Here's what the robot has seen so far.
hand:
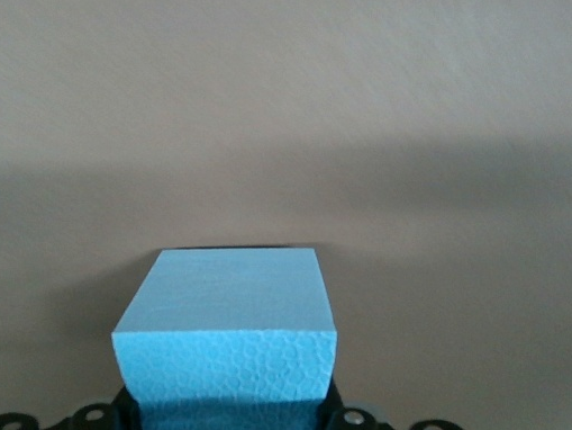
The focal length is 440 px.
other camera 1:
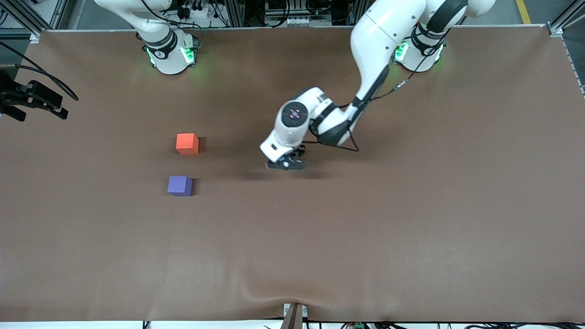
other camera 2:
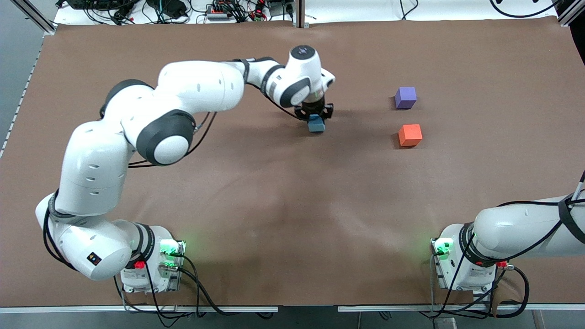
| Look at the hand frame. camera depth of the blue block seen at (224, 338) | 11.9 centimetres |
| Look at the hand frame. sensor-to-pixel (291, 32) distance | 15.4 centimetres |
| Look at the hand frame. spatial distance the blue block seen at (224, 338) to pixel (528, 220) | 13.3 centimetres |
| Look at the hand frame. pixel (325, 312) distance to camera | 12.9 centimetres |
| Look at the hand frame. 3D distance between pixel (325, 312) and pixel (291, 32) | 9.6 centimetres |
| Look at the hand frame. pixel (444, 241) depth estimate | 17.5 centimetres |
